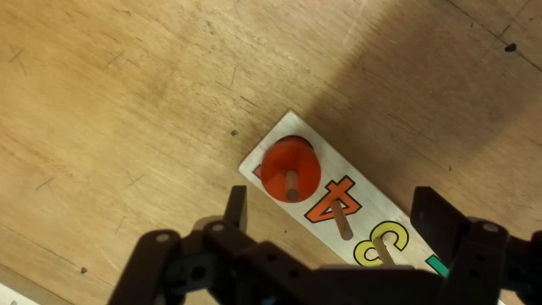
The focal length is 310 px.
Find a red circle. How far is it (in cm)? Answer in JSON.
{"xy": [290, 156], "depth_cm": 19.2}
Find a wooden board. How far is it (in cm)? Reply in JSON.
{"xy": [377, 219], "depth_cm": 22.1}
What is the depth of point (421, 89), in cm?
19.6
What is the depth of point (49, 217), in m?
0.237
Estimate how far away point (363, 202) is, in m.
0.218
